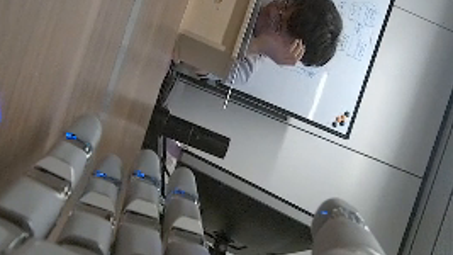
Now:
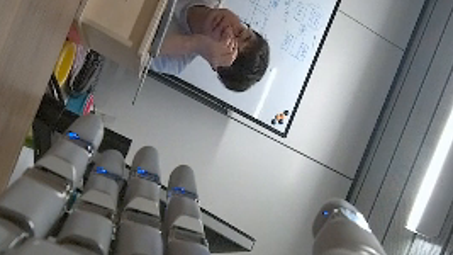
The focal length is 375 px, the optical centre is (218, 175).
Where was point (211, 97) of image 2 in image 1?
[269, 106]
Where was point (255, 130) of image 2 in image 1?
[315, 135]
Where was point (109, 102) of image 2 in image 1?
hidden
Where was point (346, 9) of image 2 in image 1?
[403, 3]
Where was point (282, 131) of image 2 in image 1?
[344, 133]
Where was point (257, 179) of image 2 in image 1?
[319, 184]
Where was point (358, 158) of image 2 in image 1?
[427, 155]
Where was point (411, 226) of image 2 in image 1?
out of view
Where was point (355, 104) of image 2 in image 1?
[419, 99]
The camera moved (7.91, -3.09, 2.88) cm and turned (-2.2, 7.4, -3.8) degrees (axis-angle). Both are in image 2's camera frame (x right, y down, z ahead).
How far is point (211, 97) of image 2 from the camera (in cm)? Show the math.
Match in image 1: (269, 106)
Lens distortion: small, but non-square pixels can throw off triangulation
Depth by eye ≈ 205.7 cm
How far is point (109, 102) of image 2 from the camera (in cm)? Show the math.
Match in image 1: hidden, so can't triangulate
Depth by eye ≈ 217.2 cm
